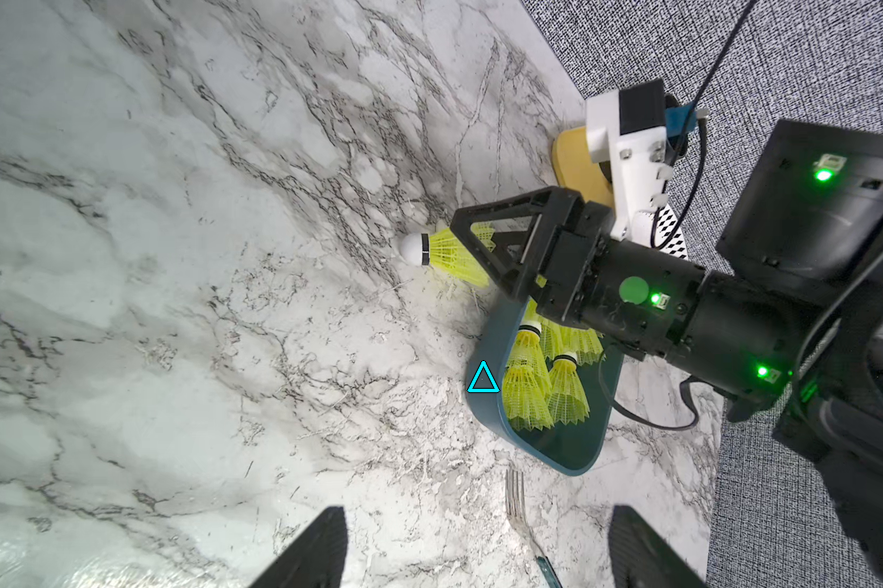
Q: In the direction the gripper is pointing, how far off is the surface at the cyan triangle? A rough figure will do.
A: 8 inches.
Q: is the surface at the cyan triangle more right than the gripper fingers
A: Yes.
